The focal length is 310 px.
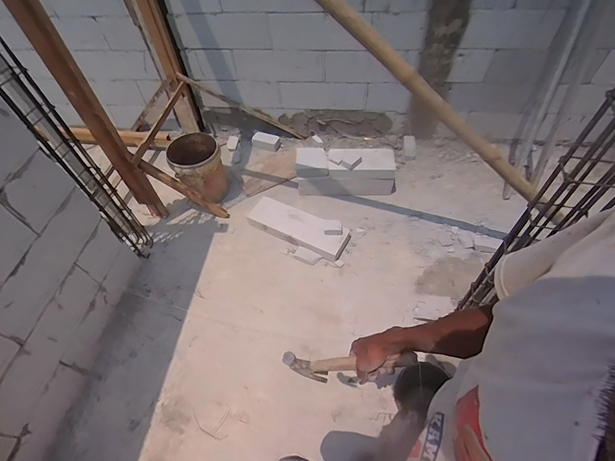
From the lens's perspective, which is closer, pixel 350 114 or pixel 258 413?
pixel 258 413

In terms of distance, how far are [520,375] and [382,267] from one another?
142.0 centimetres

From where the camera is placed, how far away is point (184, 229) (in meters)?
1.909

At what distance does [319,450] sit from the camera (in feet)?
3.976

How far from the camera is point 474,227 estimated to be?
170.3 centimetres

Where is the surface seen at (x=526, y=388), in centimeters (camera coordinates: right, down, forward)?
(15.6, 11.3, 22.7)

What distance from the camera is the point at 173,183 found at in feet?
5.814

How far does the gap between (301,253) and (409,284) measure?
580 mm

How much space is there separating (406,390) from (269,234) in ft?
3.359

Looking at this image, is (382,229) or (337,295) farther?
(382,229)

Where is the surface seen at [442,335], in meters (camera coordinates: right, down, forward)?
(0.222, 0.173, 0.524)

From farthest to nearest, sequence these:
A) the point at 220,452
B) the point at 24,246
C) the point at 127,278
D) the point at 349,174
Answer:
1. the point at 349,174
2. the point at 127,278
3. the point at 220,452
4. the point at 24,246

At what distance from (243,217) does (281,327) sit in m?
0.733

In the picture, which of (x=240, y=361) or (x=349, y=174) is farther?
(x=349, y=174)

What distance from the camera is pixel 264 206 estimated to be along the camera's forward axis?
1.893m

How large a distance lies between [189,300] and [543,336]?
163.9 centimetres

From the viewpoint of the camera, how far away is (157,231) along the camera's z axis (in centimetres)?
186.2

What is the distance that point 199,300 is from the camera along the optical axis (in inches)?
62.54

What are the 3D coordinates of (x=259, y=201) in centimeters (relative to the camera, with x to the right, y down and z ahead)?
(-29.4, -17.7, 192.4)

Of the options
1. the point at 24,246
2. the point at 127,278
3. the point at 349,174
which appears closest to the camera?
the point at 24,246

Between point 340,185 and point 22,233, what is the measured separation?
4.762 ft

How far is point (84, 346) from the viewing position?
1341mm

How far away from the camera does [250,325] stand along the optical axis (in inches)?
59.43
